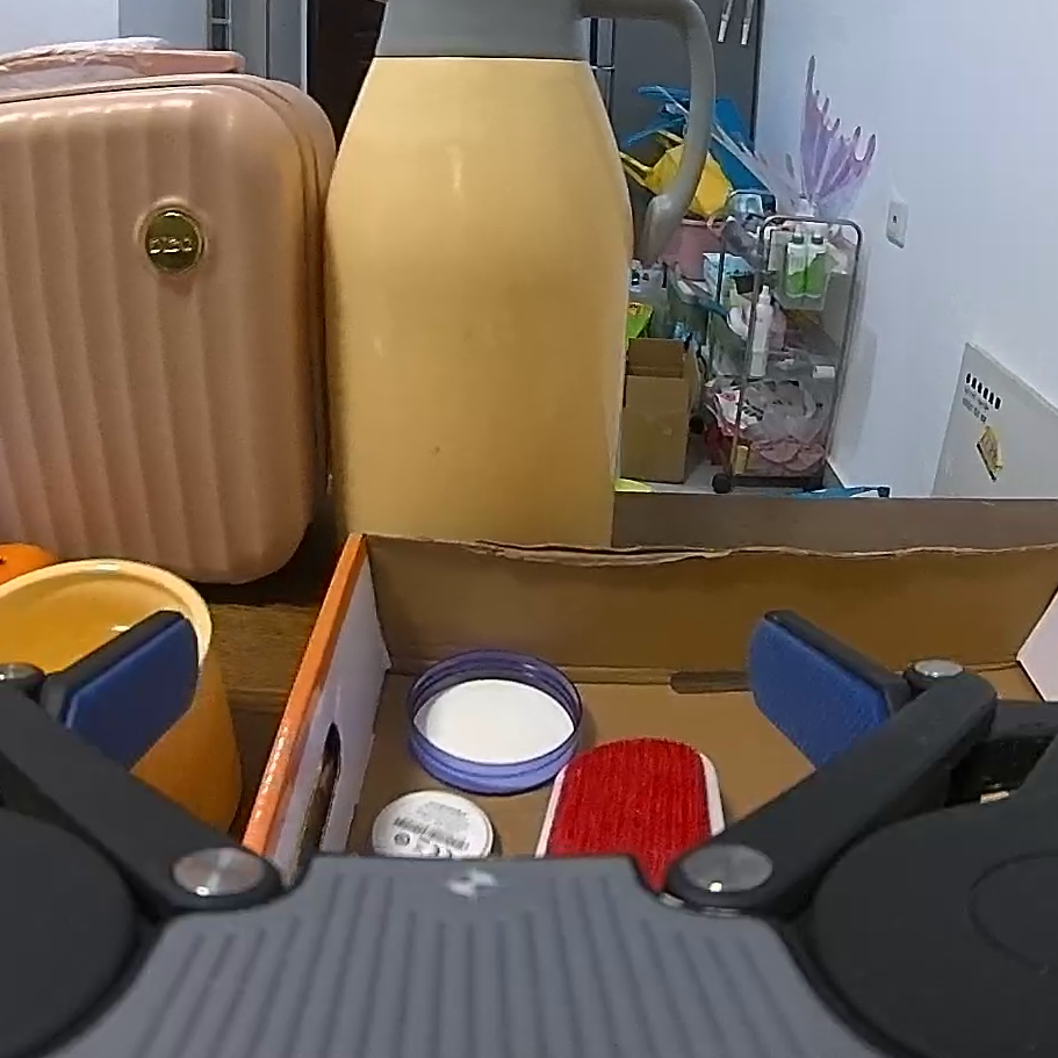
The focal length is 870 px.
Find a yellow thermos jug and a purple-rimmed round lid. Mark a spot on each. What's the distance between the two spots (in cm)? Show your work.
Yellow thermos jug: at (476, 209), depth ≈ 33.3 cm
Purple-rimmed round lid: at (495, 724), depth ≈ 32.0 cm
Difference in the image plane ≈ 19.9 cm
Depth difference = 33.3 − 32.0 = 1.3 cm
Total distance = √(difference in the image plane² + depth difference²) = √(19.9² + 1.3²) = 19.9 cm
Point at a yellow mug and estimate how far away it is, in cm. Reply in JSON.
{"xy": [57, 613], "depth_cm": 28.8}
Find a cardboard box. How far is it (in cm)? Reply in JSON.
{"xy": [1037, 618], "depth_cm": 33.6}
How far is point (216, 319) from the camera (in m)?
0.341
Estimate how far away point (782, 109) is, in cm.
240.7
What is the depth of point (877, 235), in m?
1.760
